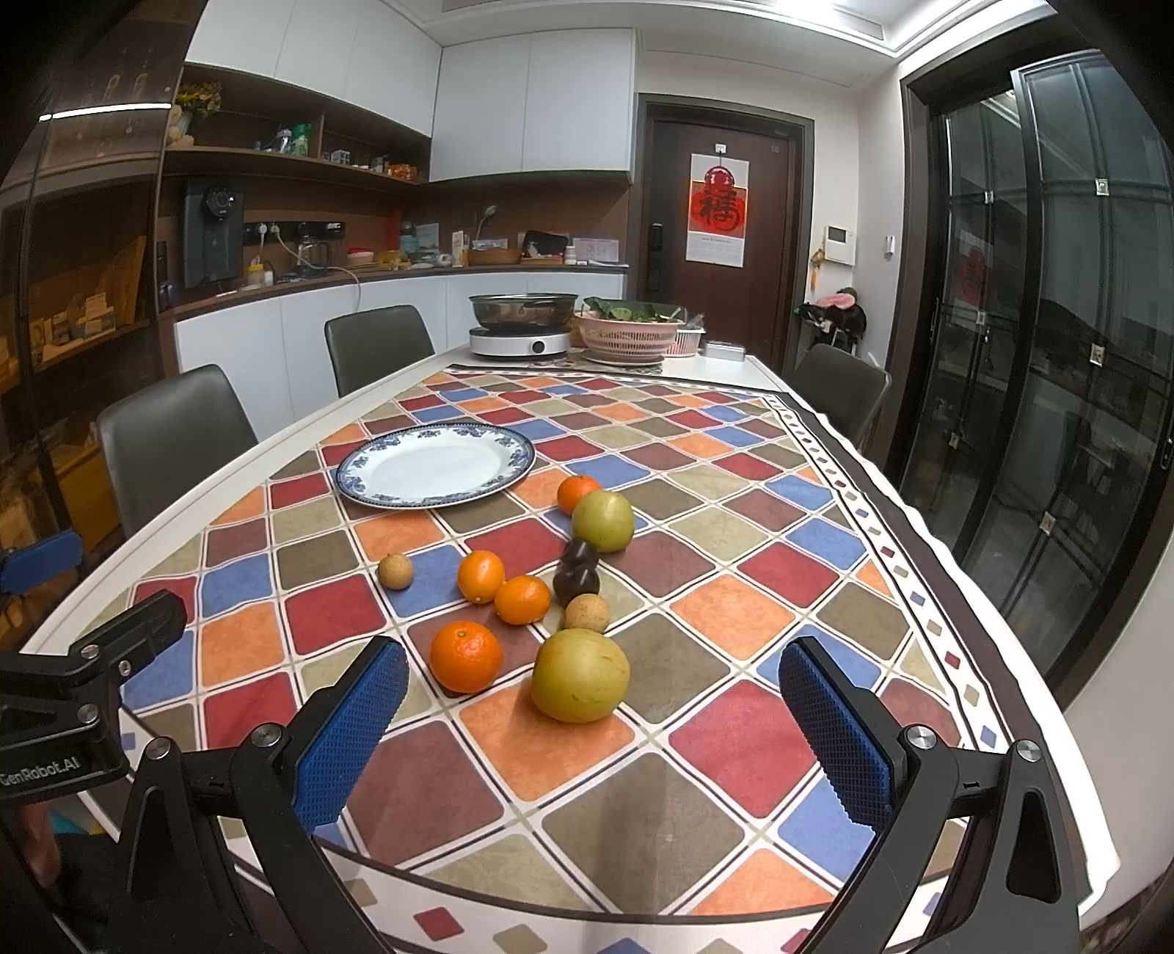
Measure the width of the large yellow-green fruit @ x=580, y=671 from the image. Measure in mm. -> 44 mm
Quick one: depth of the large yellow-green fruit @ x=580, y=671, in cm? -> 19.7 cm
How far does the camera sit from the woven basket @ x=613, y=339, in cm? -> 91.3 cm
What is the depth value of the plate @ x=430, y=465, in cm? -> 46.9 cm
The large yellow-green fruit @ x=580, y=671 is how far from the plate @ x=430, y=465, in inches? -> 13.5 in
